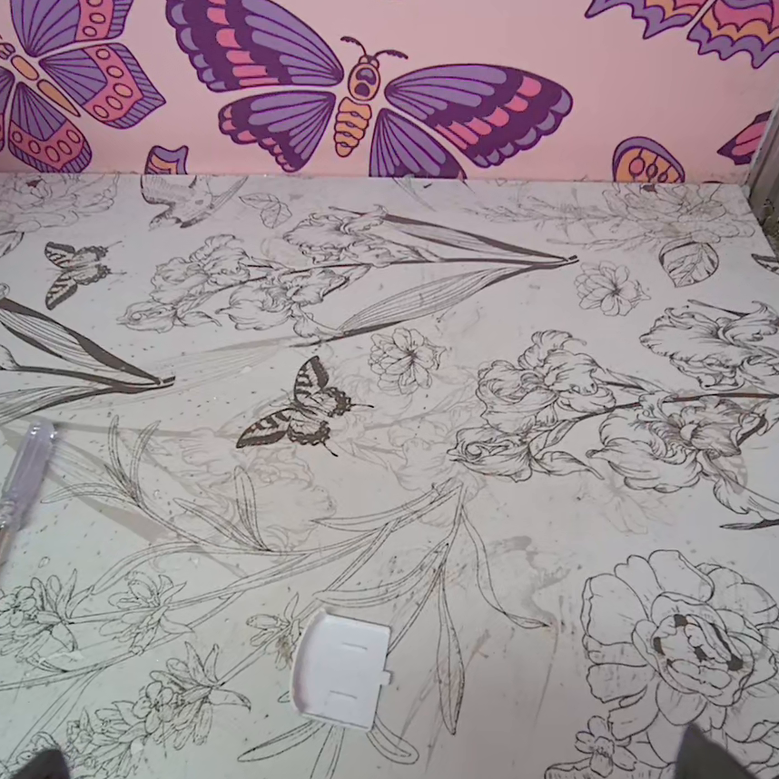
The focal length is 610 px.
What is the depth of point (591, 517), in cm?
35.6
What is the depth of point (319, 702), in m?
0.296
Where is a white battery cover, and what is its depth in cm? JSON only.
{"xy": [340, 670], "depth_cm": 30.4}
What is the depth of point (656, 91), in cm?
56.5
